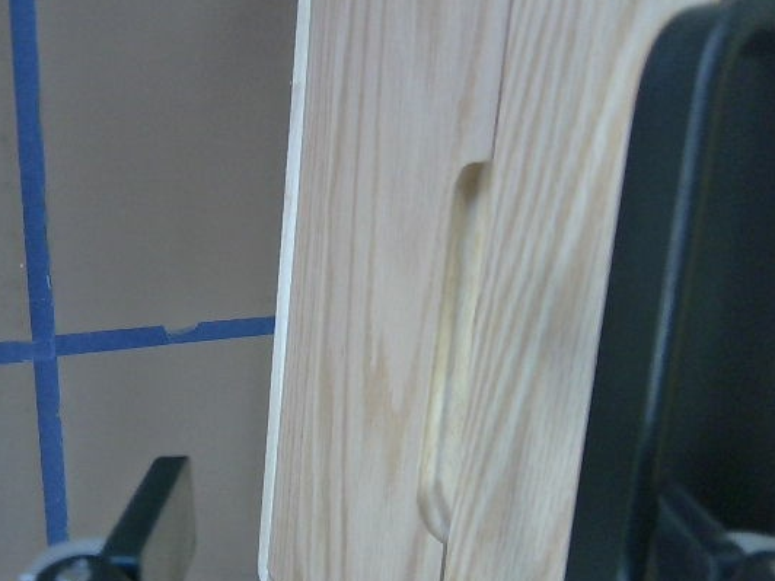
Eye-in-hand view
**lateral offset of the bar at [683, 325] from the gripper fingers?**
4.9 cm right

